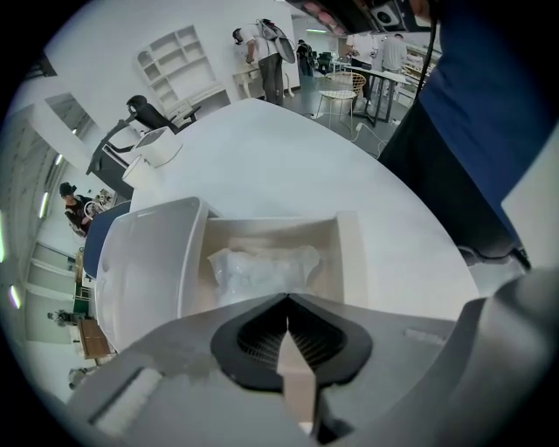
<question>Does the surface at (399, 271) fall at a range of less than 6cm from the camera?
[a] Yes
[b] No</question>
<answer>b</answer>
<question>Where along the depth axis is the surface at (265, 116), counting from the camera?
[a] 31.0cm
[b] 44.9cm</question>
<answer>a</answer>
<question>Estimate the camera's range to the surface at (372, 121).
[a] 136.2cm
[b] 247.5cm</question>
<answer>a</answer>
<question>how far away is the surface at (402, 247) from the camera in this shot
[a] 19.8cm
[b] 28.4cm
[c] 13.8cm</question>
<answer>c</answer>
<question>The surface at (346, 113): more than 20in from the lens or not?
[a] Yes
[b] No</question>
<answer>a</answer>
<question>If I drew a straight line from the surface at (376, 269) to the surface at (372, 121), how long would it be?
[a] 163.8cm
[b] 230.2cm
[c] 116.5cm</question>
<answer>b</answer>
